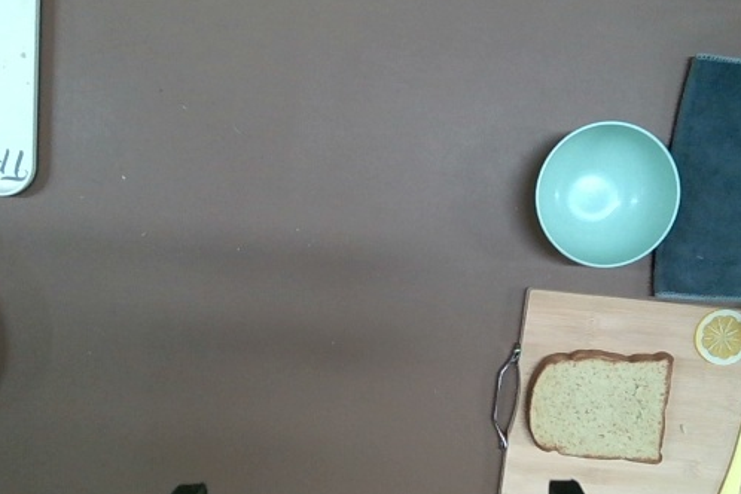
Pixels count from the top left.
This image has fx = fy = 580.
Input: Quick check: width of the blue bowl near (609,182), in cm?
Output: 13 cm
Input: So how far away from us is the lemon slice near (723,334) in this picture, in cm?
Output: 59 cm
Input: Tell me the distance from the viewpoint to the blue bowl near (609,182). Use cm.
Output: 57 cm
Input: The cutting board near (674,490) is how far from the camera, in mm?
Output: 613 mm
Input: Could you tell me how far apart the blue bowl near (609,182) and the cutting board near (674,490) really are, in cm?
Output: 34 cm
